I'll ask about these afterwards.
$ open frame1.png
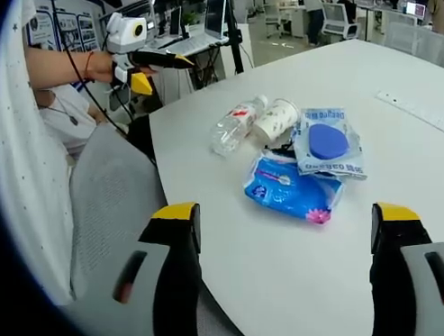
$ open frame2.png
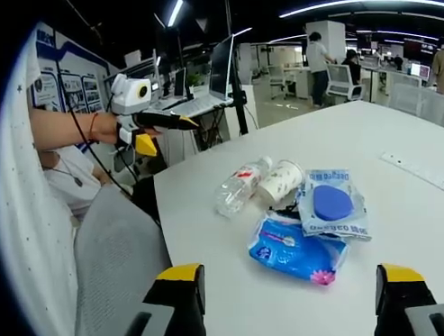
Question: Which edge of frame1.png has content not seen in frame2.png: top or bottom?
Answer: bottom

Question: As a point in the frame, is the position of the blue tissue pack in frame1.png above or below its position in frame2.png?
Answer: above

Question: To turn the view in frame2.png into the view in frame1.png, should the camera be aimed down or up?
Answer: down

